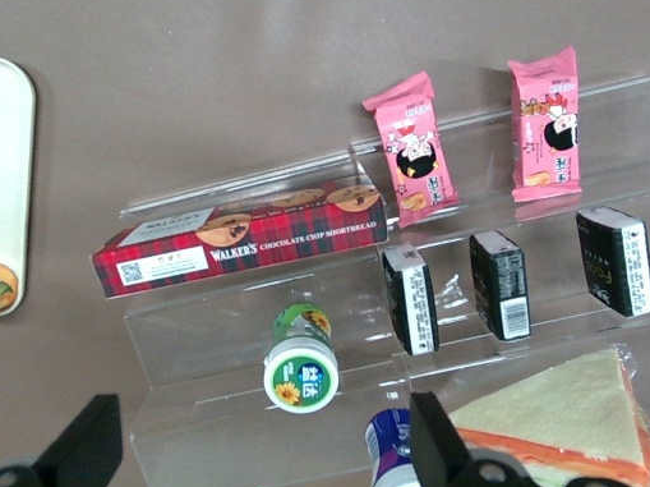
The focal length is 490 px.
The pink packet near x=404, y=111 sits 312 mm from the gripper's fingertips.
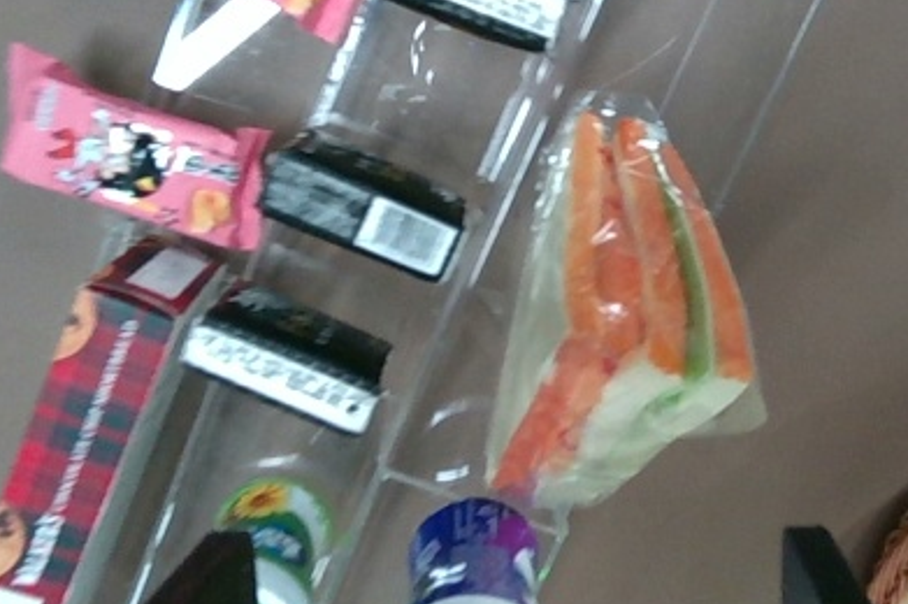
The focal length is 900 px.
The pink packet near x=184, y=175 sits 304 mm from the gripper's fingertips.
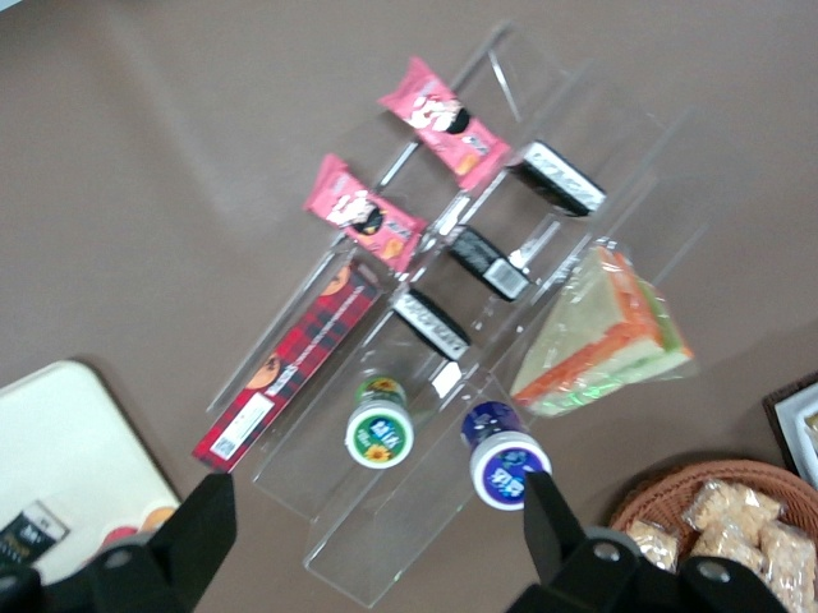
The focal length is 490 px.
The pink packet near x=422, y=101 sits 388 mm from the gripper's fingertips.
